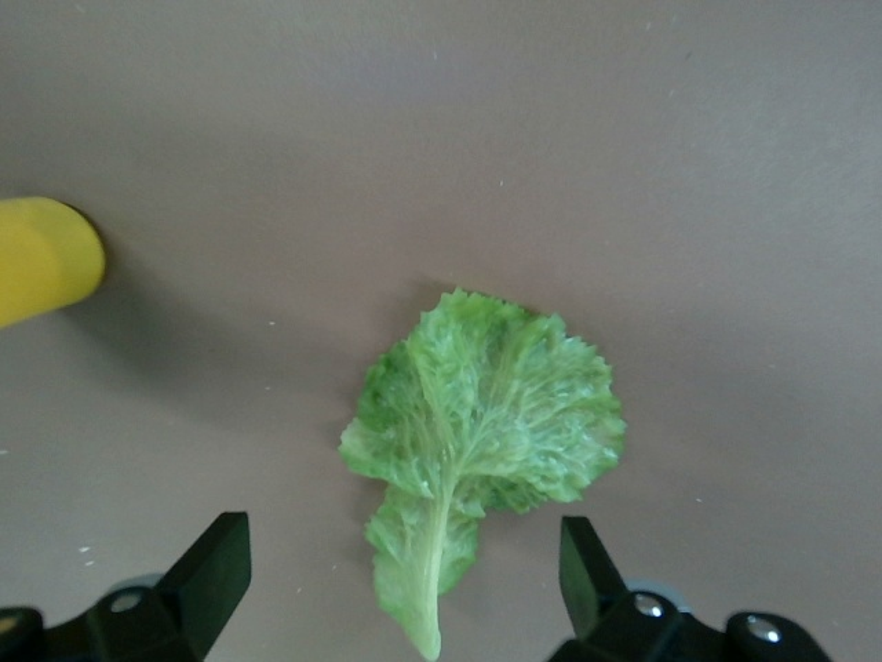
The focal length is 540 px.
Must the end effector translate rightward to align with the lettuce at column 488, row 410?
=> Yes
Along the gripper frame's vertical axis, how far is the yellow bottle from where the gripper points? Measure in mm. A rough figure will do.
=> up: 88
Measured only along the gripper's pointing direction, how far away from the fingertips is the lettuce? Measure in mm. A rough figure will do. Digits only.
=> 67
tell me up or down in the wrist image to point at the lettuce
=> up
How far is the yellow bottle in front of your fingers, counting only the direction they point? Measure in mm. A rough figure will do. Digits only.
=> 55
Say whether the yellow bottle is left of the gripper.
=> Yes
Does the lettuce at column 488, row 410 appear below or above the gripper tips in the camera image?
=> Above
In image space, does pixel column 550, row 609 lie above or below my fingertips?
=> Below
